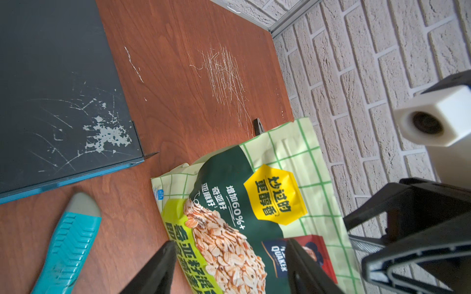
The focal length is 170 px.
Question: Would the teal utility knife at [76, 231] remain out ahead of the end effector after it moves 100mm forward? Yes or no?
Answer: no

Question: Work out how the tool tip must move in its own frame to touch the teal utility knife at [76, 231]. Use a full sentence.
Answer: The hand-frame displacement from the fingertips to the teal utility knife at [76, 231] is 161mm left, 57mm down and 55mm forward.

